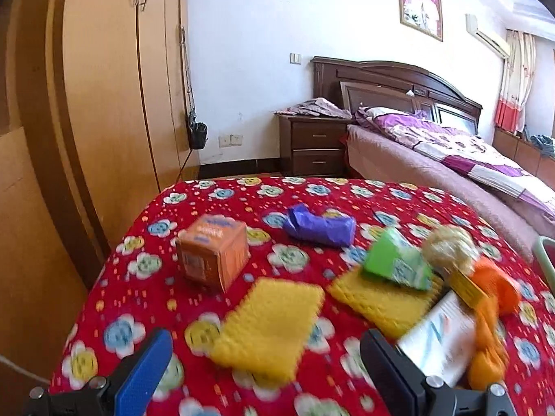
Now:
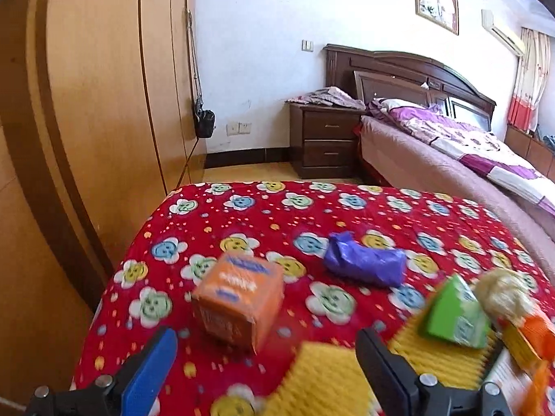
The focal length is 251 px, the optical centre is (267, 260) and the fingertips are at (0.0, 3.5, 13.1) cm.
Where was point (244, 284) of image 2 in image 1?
[214, 233]
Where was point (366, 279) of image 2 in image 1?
[319, 240]
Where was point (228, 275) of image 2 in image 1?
[203, 228]
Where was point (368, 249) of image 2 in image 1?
[322, 218]
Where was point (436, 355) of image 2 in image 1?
[377, 292]
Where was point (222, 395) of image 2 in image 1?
[195, 321]
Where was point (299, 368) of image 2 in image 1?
[255, 294]
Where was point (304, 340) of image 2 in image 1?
[261, 277]
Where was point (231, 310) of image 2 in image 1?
[202, 247]
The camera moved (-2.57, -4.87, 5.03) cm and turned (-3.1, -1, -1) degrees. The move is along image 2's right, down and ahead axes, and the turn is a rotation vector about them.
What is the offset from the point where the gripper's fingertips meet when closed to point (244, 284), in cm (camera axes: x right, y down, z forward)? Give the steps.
In image 1: (214, 233)
Lens distortion: small
Corrected for the turn = (214, 233) rotated by (3.1, 1, 1) degrees = (219, 218)
Disparity in y = 218 - 284 = -66 px
Pixels from centre = 218 - 260 = -42 px
Depth = (focal length * move down - pixels from centre * move ahead) / disparity = (251 * (-4.87) - (-42) * 5.03) / (-66) = (-1222.37 - (-211.26)) / (-66) = -1011.11 / (-66) = 15.3 cm
Right of the camera = (x - centre x) * depth / focal length = (244 - 267) * 15.3 / 251 = -1.4 cm
Down from the camera = (y - centre y) * depth / focal length = (284 - 260) * 15.3 / 251 = 1.5 cm
Offset = (right, down, depth) - fingertips = (-1.4, 1.5, 15.3) - (0.0, 3.5, 13.1) = (-1.4, -2.0, 2.2) cm
Between the fingers? no
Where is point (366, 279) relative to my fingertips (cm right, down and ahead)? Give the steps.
In image 1: (319, 240)
Lens distortion: small
Corrected for the turn = (319, 240) rotated by (3.1, 1, 1) degrees = (324, 227)
Disparity in y = 227 - 279 = -52 px
Pixels from centre = 227 - 260 = -33 px
Depth = (focal length * move down - pixels from centre * move ahead) / disparity = (251 * (-4.87) - (-33) * 5.03) / (-52) = (-1222.37 - (-165.99)) / (-52) = -1056.38 / (-52) = 20.3 cm
Right of the camera ≈ 8.5 cm
Down from the camera ≈ 1.6 cm
Offset = (right, down, depth) - fingertips = (8.5, 1.6, 20.3) - (0.0, 3.5, 13.1) = (8.5, -1.9, 7.2) cm
Between the fingers? no
